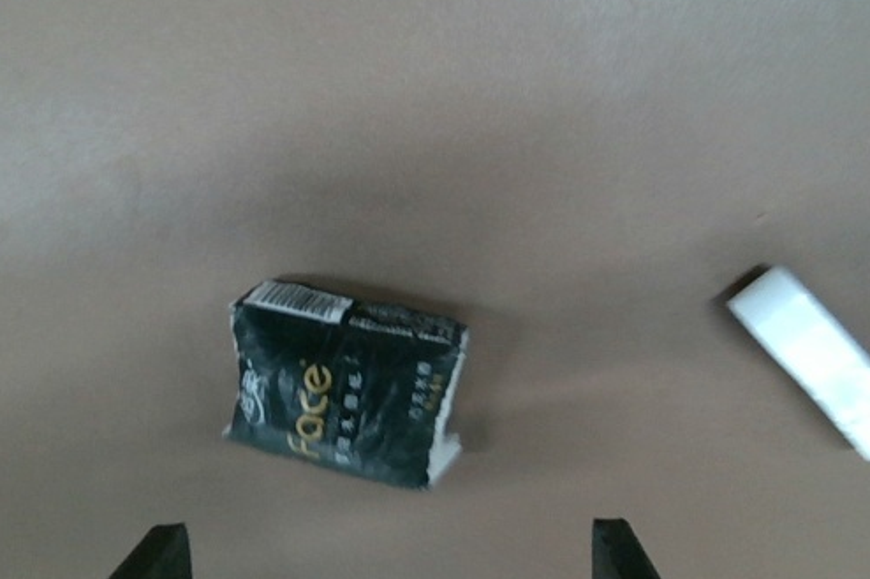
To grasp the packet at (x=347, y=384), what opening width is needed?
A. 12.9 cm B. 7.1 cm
B
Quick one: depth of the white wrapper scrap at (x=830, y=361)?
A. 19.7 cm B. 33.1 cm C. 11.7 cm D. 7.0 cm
A
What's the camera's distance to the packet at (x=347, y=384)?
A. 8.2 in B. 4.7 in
A
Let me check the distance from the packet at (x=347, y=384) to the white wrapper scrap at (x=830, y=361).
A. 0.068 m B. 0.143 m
B
